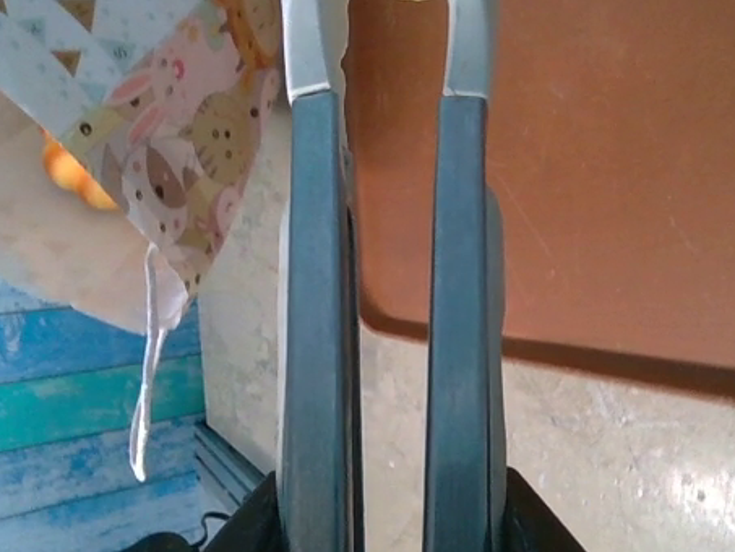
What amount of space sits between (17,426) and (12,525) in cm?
12.0

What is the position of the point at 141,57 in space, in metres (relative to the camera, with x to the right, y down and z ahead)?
(-0.099, -0.096, 0.282)

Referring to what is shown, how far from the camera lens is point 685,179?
0.696 feet

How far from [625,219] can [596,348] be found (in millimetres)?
54

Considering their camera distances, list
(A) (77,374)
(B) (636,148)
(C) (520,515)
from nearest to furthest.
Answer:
(C) (520,515) → (B) (636,148) → (A) (77,374)

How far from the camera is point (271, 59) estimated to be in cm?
36.4

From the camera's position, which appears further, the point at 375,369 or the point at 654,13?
the point at 375,369

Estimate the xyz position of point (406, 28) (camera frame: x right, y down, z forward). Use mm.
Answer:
(21, -134, 345)

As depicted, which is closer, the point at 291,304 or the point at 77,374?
the point at 291,304

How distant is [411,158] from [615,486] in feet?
0.638

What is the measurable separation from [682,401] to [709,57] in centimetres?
11.8

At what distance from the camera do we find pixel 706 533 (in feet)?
0.722

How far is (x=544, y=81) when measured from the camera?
0.262 metres

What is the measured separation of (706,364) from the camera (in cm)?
21.3

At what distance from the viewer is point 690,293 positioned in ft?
0.705

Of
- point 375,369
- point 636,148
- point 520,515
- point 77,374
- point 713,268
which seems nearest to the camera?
point 520,515

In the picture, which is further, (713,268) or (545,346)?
(545,346)

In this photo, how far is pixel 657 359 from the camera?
0.229 metres

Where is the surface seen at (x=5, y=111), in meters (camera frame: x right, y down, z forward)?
(-0.230, -0.105, 0.407)

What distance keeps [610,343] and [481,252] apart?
180mm

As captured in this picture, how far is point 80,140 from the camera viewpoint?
0.851 ft

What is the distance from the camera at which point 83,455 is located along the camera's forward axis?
0.794 meters

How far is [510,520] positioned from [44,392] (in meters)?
0.807
